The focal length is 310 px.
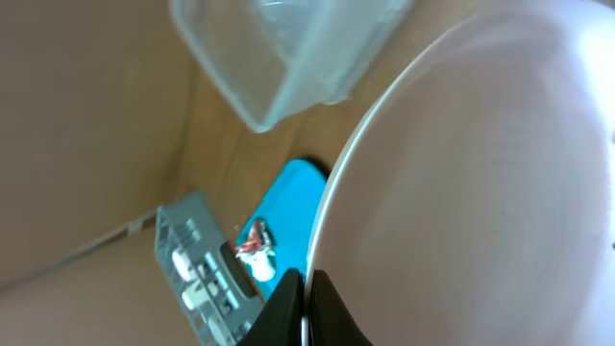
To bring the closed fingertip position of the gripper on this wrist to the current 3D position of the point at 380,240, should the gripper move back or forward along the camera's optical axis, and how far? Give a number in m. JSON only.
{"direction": "forward", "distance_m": 0.022}

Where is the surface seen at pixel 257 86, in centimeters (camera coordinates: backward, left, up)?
(-33.2, 5.1, 9.1)

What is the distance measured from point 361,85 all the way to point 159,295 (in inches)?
44.27

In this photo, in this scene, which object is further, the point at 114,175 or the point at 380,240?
the point at 114,175

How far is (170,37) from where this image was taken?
0.493 m

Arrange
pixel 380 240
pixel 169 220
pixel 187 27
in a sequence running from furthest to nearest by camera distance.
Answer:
pixel 169 220, pixel 187 27, pixel 380 240

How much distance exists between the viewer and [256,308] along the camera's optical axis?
29.64 inches

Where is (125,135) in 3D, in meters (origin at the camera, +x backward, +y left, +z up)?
(-0.628, 0.364, 0.074)

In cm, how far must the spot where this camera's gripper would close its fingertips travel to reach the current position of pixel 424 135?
6.9

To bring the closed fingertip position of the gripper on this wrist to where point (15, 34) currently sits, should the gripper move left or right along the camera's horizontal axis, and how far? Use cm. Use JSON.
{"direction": "left", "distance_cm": 33.4}

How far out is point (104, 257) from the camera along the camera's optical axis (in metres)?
1.088

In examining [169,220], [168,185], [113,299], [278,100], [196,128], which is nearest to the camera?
[278,100]

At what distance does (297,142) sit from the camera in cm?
43.5

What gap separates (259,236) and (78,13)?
0.432 m

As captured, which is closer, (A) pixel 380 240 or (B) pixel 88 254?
(A) pixel 380 240

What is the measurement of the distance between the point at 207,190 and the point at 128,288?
0.593 m

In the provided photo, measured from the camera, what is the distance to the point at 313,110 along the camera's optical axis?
1.269ft

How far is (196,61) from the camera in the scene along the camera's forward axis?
1.884 ft

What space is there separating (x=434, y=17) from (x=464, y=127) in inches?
6.66

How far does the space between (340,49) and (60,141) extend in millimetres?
529

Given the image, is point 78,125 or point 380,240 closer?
point 380,240

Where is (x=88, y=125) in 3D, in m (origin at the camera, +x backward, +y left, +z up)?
(-0.543, 0.379, 0.081)

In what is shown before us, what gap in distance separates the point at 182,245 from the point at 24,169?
0.340 m

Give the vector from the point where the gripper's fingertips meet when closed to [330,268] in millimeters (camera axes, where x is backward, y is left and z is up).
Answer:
(-11, -9, 2)

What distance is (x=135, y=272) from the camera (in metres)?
1.113

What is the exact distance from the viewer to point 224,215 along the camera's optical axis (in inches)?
29.86

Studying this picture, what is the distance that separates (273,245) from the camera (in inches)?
23.68
